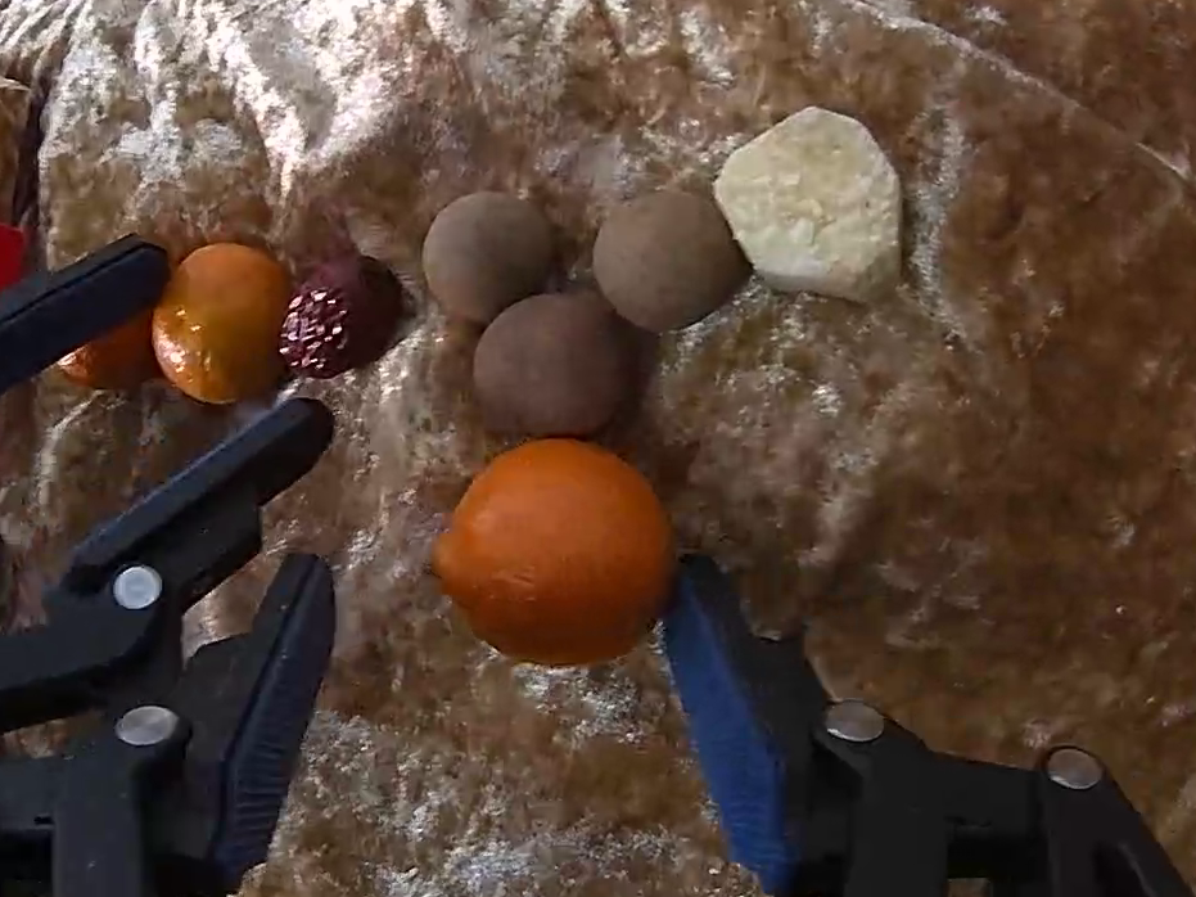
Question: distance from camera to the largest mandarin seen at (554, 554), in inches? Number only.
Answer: 4.2

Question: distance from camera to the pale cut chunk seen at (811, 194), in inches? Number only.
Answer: 4.1

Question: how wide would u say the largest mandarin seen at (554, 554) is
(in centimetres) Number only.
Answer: 3.4

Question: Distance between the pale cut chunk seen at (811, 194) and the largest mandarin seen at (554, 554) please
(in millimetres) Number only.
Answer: 62

